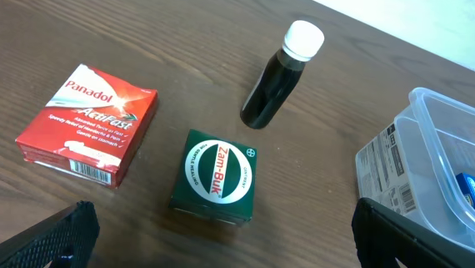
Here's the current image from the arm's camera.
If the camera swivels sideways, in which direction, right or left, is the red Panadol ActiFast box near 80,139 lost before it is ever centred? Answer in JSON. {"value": "right"}
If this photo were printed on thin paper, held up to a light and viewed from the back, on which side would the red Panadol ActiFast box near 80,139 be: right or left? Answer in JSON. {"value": "right"}
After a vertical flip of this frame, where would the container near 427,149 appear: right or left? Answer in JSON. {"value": "right"}
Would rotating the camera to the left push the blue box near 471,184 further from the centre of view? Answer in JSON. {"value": "yes"}
